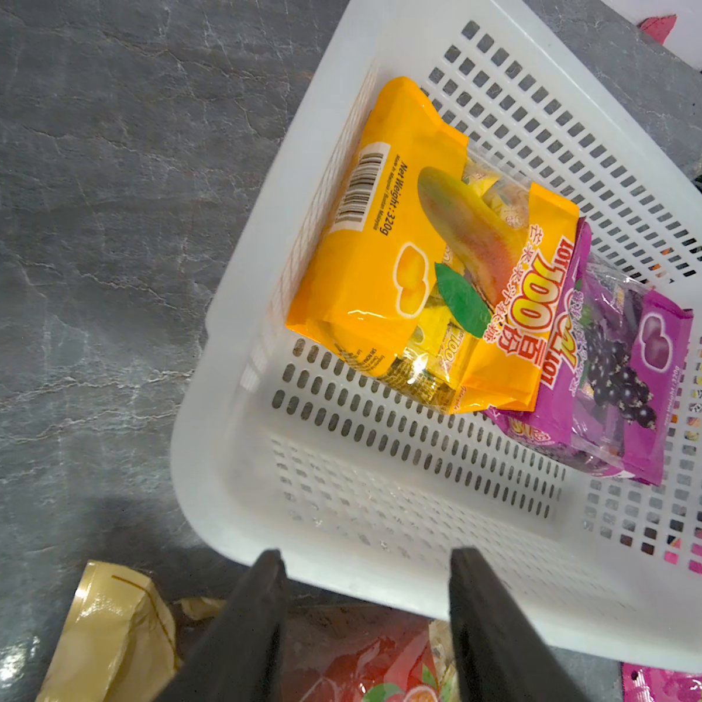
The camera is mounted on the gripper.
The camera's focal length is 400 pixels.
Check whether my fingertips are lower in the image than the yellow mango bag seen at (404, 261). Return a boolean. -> true
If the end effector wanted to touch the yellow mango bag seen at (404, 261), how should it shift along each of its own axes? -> right by 2.1 cm, then up by 3.3 cm, then forward by 13.7 cm
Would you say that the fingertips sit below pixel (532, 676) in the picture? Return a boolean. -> false
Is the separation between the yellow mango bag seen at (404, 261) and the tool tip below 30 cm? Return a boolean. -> true
